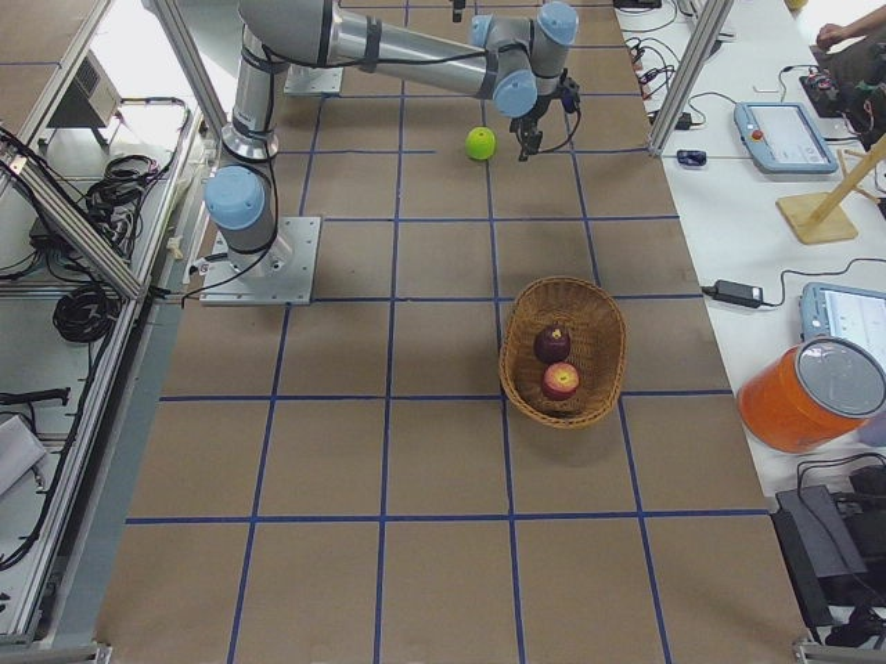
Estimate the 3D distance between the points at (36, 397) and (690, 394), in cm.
203.3
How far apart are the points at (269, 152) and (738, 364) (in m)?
1.15
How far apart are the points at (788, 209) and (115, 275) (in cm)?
220.1
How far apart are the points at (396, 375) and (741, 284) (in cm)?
89.0
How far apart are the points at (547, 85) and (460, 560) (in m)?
0.93
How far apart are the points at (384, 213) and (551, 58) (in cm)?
54.0
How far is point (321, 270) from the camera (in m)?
1.22
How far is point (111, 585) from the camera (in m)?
0.89
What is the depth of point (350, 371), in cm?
109.2
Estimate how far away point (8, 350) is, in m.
1.86
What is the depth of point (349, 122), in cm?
148.7
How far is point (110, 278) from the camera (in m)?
1.88
